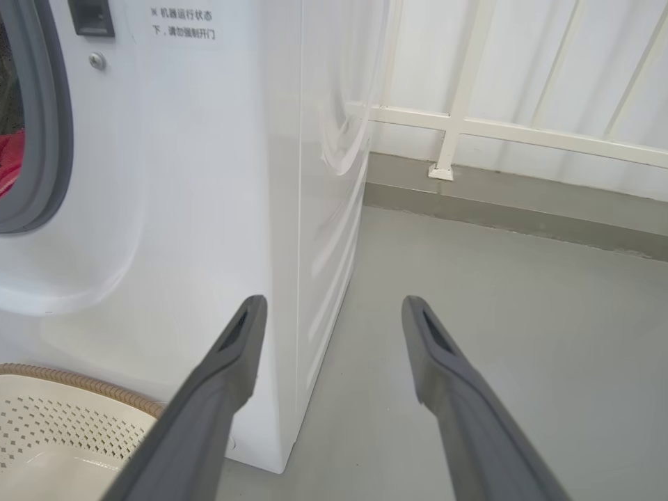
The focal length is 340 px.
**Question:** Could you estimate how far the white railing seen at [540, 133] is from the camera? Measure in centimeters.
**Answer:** Roughly 100.2cm.

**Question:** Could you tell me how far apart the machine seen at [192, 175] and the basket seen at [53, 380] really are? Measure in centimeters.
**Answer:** Roughly 34.6cm.

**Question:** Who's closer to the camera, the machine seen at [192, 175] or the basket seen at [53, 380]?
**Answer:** Closer: the machine

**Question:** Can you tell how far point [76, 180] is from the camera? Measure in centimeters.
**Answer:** 23.1cm.

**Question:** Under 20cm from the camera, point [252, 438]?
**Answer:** No.

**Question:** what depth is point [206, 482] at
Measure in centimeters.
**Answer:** Its depth is about 5.6cm.

